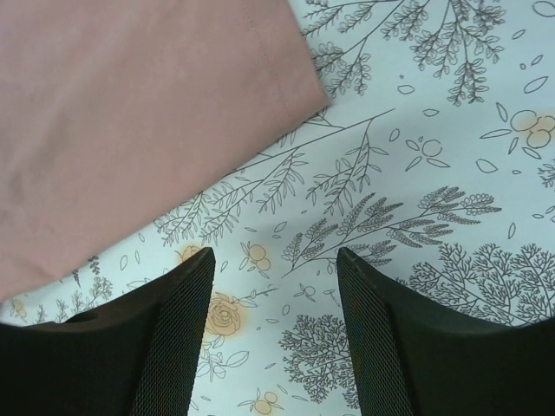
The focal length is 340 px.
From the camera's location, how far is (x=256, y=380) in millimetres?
217

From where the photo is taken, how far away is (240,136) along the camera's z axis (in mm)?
184

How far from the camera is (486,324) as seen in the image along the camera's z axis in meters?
0.072

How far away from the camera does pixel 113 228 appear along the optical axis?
0.227 m

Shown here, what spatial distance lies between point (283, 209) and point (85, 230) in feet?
0.482

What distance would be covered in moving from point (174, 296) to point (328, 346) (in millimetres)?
128

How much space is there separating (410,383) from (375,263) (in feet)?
0.363

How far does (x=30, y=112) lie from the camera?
22.8 centimetres

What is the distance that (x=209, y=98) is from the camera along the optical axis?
0.605 feet

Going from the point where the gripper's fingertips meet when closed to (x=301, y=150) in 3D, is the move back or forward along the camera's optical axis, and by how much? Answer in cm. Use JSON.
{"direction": "forward", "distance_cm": 2.5}

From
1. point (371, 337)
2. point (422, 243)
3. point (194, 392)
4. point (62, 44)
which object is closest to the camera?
point (371, 337)

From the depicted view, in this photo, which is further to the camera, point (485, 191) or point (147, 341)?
point (485, 191)

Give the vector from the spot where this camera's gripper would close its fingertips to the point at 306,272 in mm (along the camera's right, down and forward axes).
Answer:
(17, 14, 40)

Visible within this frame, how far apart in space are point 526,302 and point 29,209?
12.48 inches

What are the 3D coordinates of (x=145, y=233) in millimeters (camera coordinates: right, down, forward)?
(-86, 14, 220)

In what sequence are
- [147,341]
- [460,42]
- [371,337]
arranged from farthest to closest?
[460,42]
[371,337]
[147,341]

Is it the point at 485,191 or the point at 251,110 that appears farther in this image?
the point at 251,110

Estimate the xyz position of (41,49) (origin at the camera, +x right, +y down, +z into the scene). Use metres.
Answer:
(-0.150, -0.103, 0.214)

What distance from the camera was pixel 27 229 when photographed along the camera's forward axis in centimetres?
25.5

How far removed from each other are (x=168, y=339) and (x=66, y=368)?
0.127 feet

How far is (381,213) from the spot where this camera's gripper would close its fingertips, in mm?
59

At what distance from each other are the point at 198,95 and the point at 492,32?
0.462ft

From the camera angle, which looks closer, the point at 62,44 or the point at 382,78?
the point at 382,78

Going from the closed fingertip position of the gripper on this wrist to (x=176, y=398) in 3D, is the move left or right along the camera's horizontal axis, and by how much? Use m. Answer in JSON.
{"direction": "left", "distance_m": 0.028}

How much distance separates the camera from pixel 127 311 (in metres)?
0.080

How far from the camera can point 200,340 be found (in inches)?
4.86

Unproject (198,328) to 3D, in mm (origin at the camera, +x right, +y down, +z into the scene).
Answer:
(-28, 42, 121)
